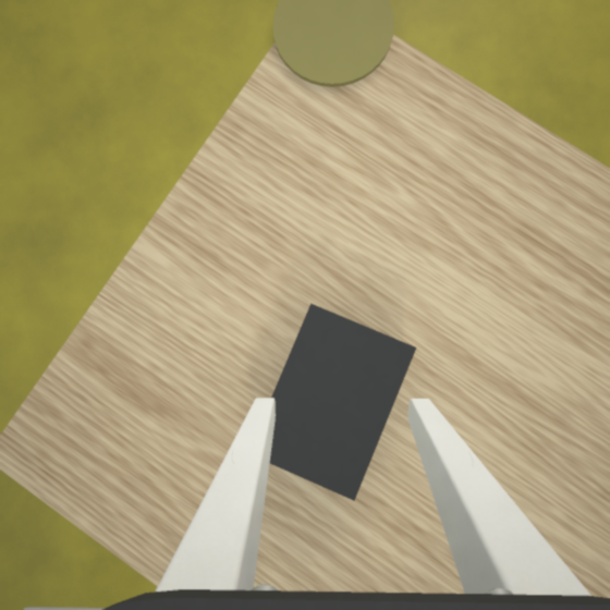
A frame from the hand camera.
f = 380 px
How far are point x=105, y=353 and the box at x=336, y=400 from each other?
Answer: roughly 18 cm
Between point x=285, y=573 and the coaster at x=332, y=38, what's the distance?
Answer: It comes to 41 cm.
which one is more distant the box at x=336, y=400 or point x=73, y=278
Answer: It would be point x=73, y=278.
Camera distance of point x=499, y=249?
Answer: 28 cm or so.
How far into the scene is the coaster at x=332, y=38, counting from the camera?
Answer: It's 29 cm away.
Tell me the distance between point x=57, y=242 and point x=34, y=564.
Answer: Roughly 24 cm in a straight line.
